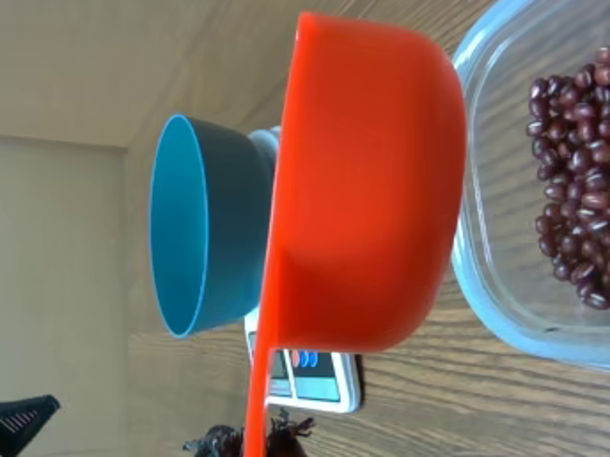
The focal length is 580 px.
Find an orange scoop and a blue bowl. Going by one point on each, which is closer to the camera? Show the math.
Orange scoop: at (373, 123), depth ≈ 9.7 cm
Blue bowl: at (211, 172), depth ≈ 36.7 cm
Depths: 9.7 < 36.7
Closer to the camera: orange scoop
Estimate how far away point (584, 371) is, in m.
0.237
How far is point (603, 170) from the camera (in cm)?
19.1
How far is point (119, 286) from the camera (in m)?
1.181
